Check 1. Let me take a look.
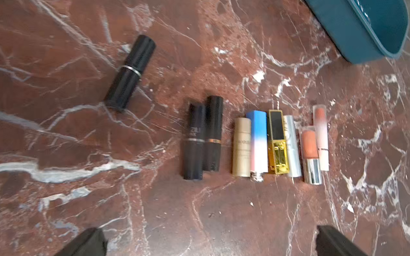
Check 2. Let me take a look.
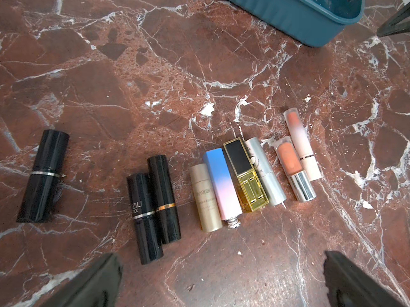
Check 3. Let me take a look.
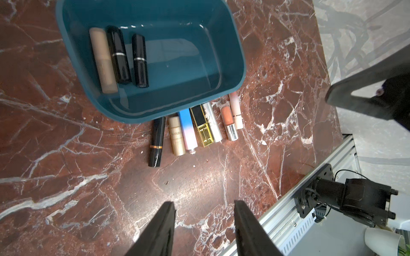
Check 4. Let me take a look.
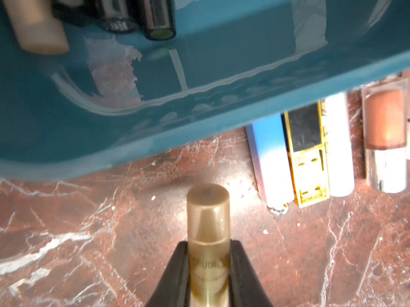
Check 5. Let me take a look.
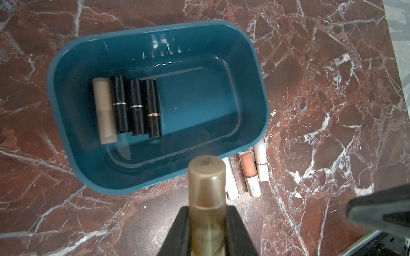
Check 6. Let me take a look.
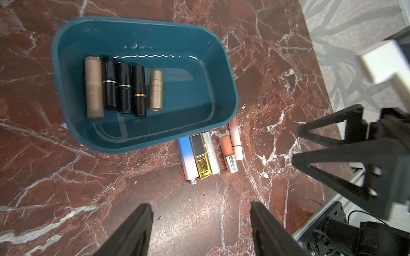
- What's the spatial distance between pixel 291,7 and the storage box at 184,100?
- I'd say 0.548 metres.
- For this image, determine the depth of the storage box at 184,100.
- Around 0.294 metres.
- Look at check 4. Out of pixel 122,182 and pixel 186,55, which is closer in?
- Pixel 186,55, by the look of it.
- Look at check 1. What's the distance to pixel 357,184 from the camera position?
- Maybe 0.366 metres.
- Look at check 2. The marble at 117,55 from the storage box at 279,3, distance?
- My estimate is 0.227 metres.
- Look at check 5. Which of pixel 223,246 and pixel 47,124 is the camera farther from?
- Pixel 47,124 is further away.
